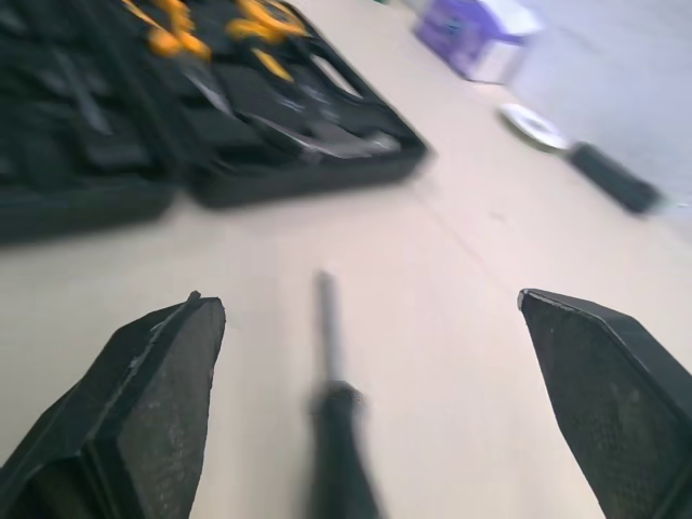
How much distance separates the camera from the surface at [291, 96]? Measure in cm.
29.3 centimetres
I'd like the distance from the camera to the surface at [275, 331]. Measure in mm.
196 millimetres
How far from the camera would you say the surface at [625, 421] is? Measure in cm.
6.4 centimetres
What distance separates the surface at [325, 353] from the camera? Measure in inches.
7.9 inches
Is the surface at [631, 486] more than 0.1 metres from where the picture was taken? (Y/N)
N
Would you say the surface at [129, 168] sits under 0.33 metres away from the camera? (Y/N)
Y
